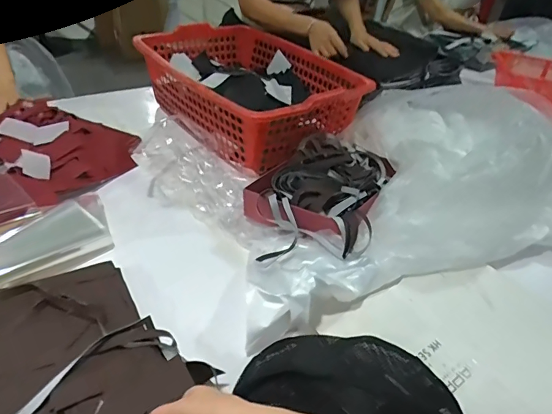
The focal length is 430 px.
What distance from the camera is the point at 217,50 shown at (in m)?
1.359

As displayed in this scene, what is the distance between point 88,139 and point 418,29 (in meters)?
1.716

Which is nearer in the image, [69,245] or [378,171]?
[69,245]

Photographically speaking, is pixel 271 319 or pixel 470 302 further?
pixel 470 302

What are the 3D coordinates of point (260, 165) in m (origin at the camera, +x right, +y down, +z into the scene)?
(-0.035, -0.090, 0.946)

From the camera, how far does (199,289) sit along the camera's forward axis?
69.0 centimetres

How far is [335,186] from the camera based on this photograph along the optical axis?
802mm

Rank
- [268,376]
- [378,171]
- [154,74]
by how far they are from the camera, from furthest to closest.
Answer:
[154,74], [378,171], [268,376]

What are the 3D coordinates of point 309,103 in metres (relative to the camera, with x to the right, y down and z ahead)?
(0.066, -0.207, 0.868)

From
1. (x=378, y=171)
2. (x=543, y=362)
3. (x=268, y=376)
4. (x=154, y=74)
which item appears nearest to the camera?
(x=268, y=376)

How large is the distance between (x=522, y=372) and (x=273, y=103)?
2.716 feet

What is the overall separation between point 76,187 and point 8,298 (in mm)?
274

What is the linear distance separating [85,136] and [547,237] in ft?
3.126

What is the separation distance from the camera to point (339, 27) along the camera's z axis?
4.623 ft

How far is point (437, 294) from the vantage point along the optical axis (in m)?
0.698

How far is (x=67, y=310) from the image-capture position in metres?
0.584

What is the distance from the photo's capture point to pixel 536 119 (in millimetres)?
784

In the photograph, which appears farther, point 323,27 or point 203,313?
point 323,27

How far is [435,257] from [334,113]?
1.585 ft

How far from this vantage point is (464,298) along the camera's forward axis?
693 millimetres

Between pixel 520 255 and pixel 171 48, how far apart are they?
1.006 meters

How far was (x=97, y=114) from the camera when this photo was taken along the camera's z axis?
120.6 centimetres

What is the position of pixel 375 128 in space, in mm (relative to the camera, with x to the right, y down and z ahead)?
(247, -196, 1075)
